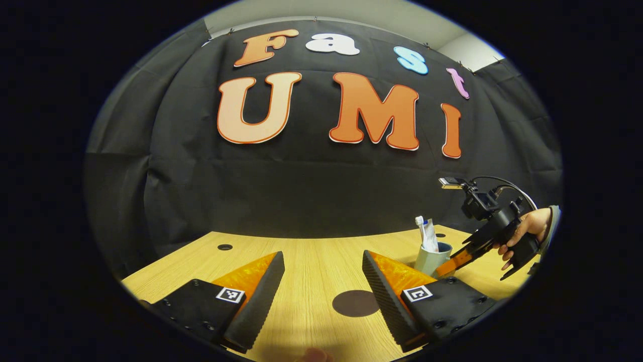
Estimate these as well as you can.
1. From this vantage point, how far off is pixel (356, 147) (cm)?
56.2 cm
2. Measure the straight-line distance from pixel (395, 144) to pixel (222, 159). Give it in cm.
67.7 cm
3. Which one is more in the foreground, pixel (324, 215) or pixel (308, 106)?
pixel (308, 106)
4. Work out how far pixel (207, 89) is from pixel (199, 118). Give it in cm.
17.3 cm
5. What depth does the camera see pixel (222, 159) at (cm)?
51.4 cm
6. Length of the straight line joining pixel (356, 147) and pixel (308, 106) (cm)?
24.4 cm
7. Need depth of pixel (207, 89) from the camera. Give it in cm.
45.2 cm
